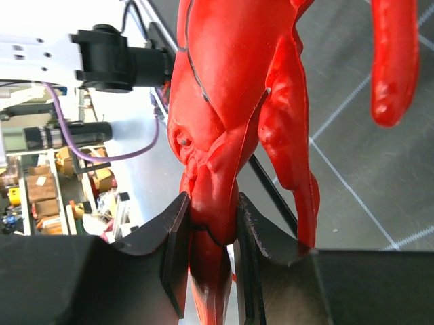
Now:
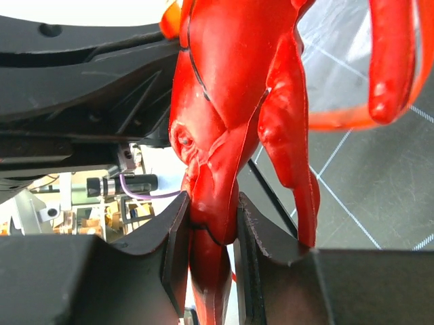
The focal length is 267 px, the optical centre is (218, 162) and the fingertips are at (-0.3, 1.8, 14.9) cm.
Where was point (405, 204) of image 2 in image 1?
[421, 182]
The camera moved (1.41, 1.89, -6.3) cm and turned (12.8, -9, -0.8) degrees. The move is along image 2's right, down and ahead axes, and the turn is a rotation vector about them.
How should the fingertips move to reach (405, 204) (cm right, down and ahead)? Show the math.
Match in image 1: (421, 182)
Lens distortion: small
Without the rotation = (421, 182) rotated by (-12.8, 9, 0.8) degrees = (509, 256)
Shift in x = 509 − 405 = 104 px
Pixels from centre = 509 − 218 = 291 px
Depth = (focal length × move right − pixels from centre × move ahead) / shift = (267 × 1.41 − 291 × (-6.3)) / 104 = (376.47 − (-1833.3)) / 104 = 2209.77 / 104 = 21.2 cm
Right of the camera ≈ 15.1 cm
Down from the camera ≈ 3.4 cm
Offset = (right, down, depth) − fingertips = (15.1, 3.4, 21.2) − (-0.3, 1.8, 14.9) = (15.4, 1.6, 6.3) cm
Between the fingers? no
